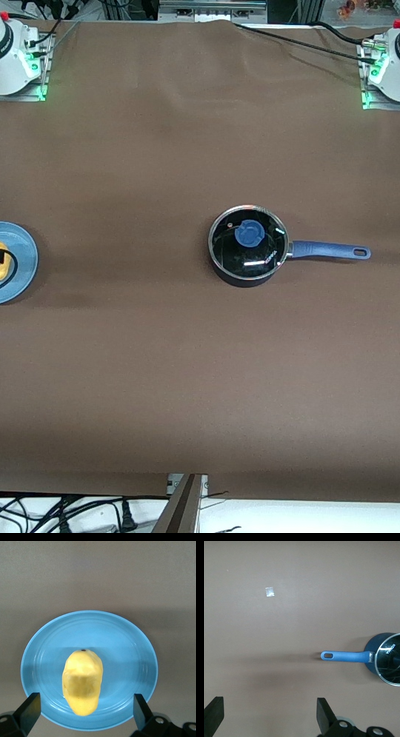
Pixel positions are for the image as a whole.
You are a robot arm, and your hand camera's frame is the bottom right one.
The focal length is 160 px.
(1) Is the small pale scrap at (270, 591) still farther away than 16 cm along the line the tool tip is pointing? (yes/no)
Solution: yes
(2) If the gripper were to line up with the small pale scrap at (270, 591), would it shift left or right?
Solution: left
